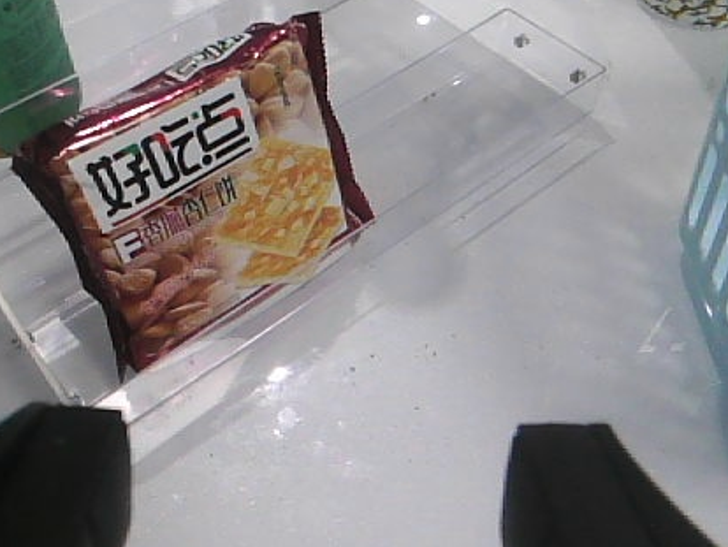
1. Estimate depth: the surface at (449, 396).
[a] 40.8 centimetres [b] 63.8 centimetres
a
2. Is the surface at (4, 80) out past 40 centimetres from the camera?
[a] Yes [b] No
b
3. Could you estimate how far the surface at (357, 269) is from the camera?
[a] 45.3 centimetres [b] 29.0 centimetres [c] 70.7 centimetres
a
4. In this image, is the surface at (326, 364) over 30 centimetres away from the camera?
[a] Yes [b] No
a
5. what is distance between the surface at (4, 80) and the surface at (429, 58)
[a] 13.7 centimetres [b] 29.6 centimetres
b
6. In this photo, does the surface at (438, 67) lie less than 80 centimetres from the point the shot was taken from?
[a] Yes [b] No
a
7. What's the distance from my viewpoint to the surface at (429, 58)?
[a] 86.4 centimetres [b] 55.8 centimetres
b
